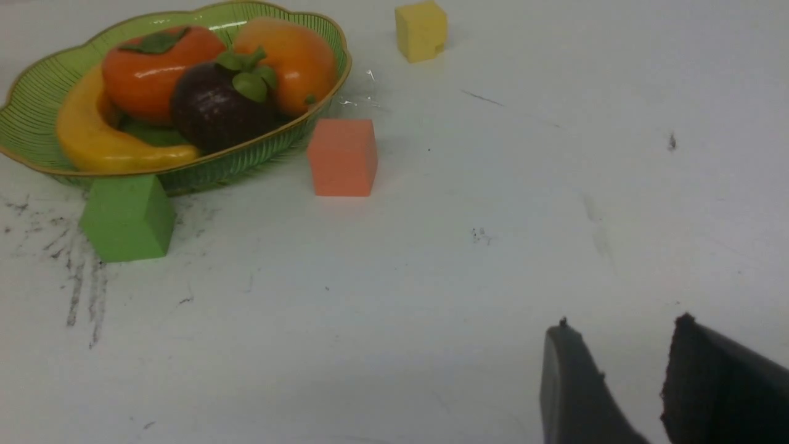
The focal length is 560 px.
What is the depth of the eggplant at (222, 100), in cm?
37.5
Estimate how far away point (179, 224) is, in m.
0.36
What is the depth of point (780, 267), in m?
0.31
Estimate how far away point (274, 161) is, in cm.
40.7
